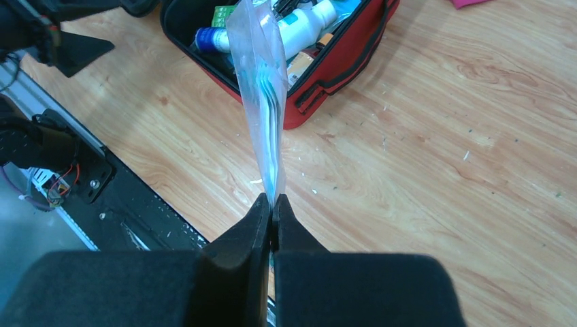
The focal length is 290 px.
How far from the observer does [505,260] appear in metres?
0.299

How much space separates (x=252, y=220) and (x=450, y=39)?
1.209ft

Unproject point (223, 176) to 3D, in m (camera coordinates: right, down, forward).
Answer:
(-0.086, 0.020, 0.403)

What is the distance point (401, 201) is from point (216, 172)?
0.242m

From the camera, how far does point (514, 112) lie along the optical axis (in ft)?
1.054

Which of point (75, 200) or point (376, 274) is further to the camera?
point (75, 200)

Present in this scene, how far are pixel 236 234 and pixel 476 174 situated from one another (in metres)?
0.322

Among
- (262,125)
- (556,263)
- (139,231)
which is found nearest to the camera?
(262,125)

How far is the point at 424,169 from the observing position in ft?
1.102

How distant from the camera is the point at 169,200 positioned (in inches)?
16.48

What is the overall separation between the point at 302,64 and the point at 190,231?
26.4cm

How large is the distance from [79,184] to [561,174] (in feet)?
2.079

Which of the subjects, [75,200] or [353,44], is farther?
[75,200]

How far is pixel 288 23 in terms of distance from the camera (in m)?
0.343

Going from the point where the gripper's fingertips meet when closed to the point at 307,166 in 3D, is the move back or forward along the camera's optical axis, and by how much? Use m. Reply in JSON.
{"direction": "forward", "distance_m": 0.225}

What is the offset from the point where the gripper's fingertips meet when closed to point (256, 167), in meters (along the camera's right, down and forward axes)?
(-0.033, -0.011, 0.243)

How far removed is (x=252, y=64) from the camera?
0.434 feet

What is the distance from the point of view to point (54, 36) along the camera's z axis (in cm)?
33.7

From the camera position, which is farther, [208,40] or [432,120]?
[208,40]

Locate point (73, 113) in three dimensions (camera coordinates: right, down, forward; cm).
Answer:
(-36.9, -8.4, 50.3)

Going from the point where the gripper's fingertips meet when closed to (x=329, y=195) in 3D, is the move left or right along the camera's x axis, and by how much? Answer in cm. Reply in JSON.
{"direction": "right", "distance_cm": 6.0}

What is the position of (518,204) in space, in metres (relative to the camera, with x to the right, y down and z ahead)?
(0.245, 0.045, 0.305)

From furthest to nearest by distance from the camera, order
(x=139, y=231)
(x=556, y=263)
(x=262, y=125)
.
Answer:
1. (x=139, y=231)
2. (x=556, y=263)
3. (x=262, y=125)

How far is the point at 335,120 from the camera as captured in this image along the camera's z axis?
0.374 metres

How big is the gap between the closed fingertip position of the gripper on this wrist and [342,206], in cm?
22.0

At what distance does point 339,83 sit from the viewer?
1.086ft

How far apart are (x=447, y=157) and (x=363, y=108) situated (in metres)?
0.112
